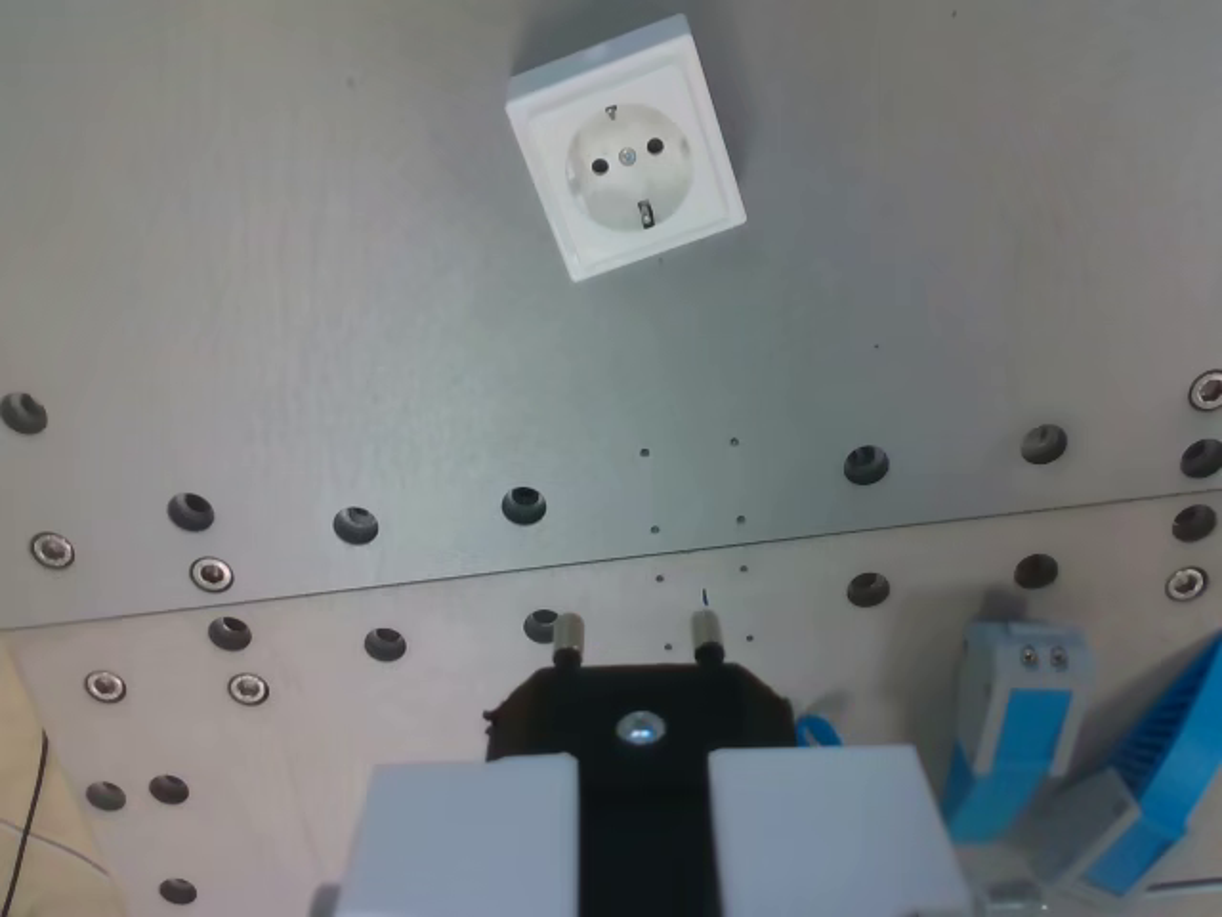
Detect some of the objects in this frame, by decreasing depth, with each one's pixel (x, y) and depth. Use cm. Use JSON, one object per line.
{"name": "blue plastic part", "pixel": [812, 730], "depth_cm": 51.8}
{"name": "blue and gray device", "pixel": [1102, 837], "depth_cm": 51.7}
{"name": "blue plastic part", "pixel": [976, 807], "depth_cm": 51.6}
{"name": "blue plastic part", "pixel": [1171, 759], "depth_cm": 51.0}
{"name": "blue and gray device", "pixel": [1024, 686], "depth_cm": 47.2}
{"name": "white power socket", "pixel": [621, 142], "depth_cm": 37.4}

